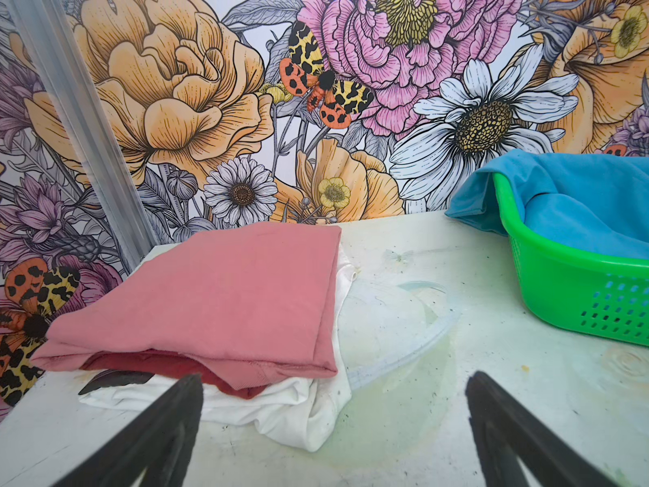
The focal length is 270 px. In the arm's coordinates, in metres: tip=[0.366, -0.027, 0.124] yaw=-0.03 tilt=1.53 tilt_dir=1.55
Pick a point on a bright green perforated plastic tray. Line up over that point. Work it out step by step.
Bright green perforated plastic tray: pixel (606, 300)
Spot straight below the gripper: below the image
Error right in the image ≈ 0.214 m
Error up in the image ≈ 0.111 m
Image right, in the arm's axes = (cos(yaw), sin(yaw)) = (cos(-0.03), sin(-0.03)) = (1.000, -0.030)
Image up, in the arm's axes = (-sin(yaw), cos(yaw)) = (0.030, 1.000)
Move = error right × image right + error up × image up = 0.214 × (1.000, -0.030) + 0.111 × (0.030, 1.000) = (0.217, 0.105) m
New position = tip + move = (0.366, -0.027) + (0.217, 0.105) = (0.583, 0.078) m
Length of the move = √(0.217² + 0.105²) = 0.241 m
Already lined up (within 0.02 m)? 0.241 ≥ 0.02, so no
